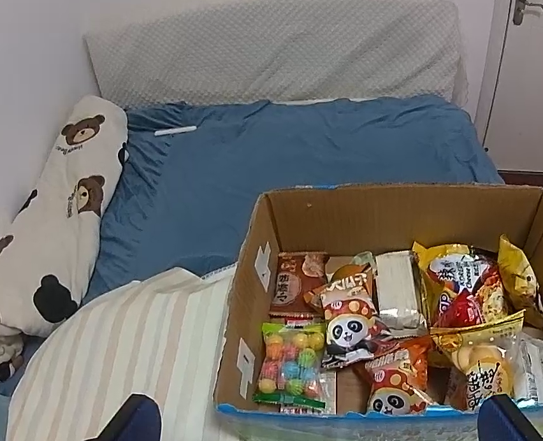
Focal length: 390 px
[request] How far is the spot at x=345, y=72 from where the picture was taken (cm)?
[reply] 145.4
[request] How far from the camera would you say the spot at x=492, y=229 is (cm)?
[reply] 40.0
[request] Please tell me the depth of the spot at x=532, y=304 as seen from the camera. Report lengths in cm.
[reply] 31.2
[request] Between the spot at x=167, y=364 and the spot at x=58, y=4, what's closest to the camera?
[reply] spot at x=167, y=364
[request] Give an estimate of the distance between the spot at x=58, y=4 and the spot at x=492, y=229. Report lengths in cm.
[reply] 160.0
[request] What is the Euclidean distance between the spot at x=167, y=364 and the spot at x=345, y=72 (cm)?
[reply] 136.2
